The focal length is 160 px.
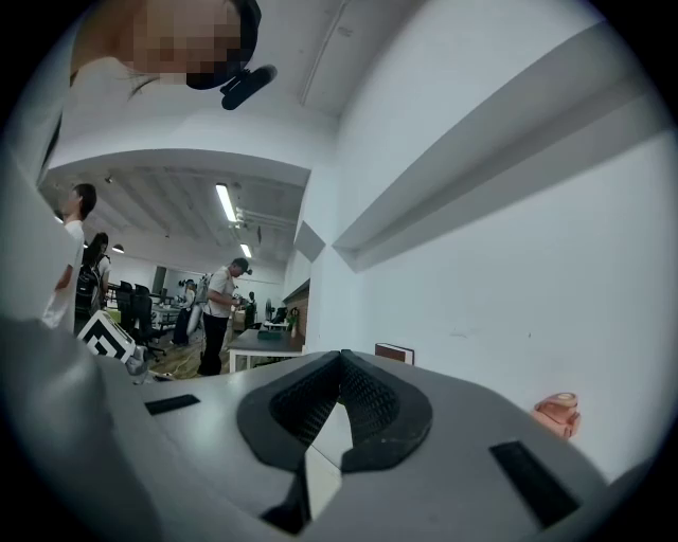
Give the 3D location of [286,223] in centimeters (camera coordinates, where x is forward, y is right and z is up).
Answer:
(313.9, -109.3, 98.4)

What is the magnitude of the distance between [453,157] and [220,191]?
312.7 centimetres

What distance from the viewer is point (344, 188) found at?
2.743ft

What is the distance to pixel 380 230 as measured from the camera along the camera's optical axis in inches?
28.34

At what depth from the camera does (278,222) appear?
10.134 feet

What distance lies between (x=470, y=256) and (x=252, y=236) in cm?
441.7

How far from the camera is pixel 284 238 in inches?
171.67

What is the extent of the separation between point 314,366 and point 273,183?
297.4cm

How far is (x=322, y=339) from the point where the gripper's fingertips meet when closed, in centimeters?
73.4

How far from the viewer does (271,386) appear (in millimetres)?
63

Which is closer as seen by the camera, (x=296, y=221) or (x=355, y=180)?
(x=355, y=180)

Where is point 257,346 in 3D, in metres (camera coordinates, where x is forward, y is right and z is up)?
(1.272, -0.733, -0.676)

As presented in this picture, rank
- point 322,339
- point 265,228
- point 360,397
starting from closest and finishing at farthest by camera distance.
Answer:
point 360,397, point 322,339, point 265,228

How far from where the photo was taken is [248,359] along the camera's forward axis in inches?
76.49

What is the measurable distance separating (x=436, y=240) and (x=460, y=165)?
0.752 feet

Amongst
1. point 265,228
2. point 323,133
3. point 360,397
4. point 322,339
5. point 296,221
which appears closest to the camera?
point 360,397

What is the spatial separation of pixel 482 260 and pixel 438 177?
0.873 ft

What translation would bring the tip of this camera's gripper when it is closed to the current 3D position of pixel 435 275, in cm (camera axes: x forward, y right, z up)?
(33.3, 29.6, 4.0)

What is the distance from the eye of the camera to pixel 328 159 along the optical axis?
1.200 meters

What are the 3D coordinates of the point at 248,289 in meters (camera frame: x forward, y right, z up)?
(5.625, -3.483, -0.688)

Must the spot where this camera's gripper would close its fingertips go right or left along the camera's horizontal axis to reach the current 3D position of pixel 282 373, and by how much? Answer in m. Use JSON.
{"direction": "left", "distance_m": 0.025}

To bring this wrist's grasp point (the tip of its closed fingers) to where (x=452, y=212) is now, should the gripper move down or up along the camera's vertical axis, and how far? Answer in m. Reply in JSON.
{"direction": "up", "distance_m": 0.228}

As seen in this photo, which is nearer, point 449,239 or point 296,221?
point 449,239

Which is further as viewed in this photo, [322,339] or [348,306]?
[348,306]

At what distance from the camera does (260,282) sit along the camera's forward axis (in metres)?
5.808

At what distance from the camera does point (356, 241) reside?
2.789 feet

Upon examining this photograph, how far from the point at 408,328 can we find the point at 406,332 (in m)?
0.018
